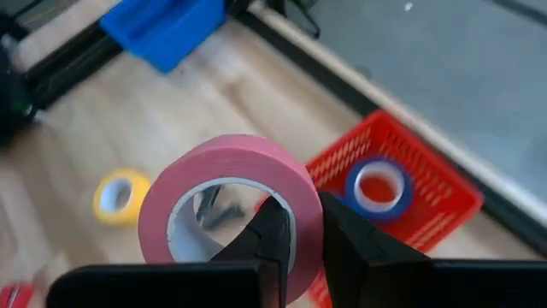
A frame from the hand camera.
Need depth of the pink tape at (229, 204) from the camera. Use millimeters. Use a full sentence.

The pink tape at (229, 204) has a depth from the camera of 305 mm.

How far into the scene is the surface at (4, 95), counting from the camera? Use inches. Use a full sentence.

Measured from the camera, the surface at (4, 95) is 15.2 in away.

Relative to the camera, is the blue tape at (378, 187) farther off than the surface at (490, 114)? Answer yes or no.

no

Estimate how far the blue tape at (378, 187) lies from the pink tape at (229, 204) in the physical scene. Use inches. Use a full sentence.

The pink tape at (229, 204) and the blue tape at (378, 187) sit about 6.2 in from each other.

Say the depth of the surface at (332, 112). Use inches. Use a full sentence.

The z-distance from the camera to the surface at (332, 112) is 12.7 in.

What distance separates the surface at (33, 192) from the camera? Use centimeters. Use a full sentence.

The distance from the camera to the surface at (33, 192) is 36.4 cm.

